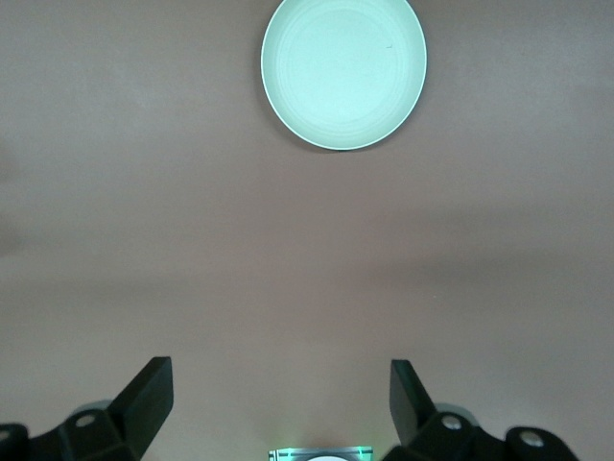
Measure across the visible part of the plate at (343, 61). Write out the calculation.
Actual size ≈ 22.7 cm
Edges: (262, 74), (424, 74)
Size in the image = 424 − 262 = 162 px
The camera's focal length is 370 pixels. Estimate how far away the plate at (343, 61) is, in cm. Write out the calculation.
Distance from the camera = focal length × actual size ÷ size in the image = 370 × 22.7 ÷ 162 = 51.8 cm
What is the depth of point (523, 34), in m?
0.517
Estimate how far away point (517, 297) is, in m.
0.619
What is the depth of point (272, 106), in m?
0.523
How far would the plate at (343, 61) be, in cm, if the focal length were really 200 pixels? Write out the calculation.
Distance from the camera = focal length × actual size ÷ size in the image = 200 × 22.7 ÷ 162 = 28.0 cm
